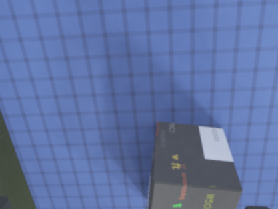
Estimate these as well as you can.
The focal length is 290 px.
<question>How far away from the viewer does the box located at (189, 200) sit?</question>
<answer>5.5 inches</answer>
<question>camera to the spot at pixel (54, 179) distance pls</question>
<answer>8.6 inches</answer>
<question>I'm checking: the spot at pixel (123, 174) further than 20 inches from the camera? Answer yes or no.</question>
<answer>no</answer>
<question>Could you estimate how far the spot at pixel (172, 100) is from the camera?</question>
<answer>7.1 inches</answer>
<question>What's the range from the camera to the spot at pixel (79, 56)?</question>
<answer>6.8 inches</answer>
<question>What distance is the spot at pixel (40, 14) from the camera at?</question>
<answer>6.4 inches</answer>
<question>please estimate depth for the spot at pixel (166, 68)</question>
<answer>6.7 inches</answer>
<question>Work out how far the spot at pixel (82, 34) is from the camera's viewpoint.</question>
<answer>6.6 inches</answer>
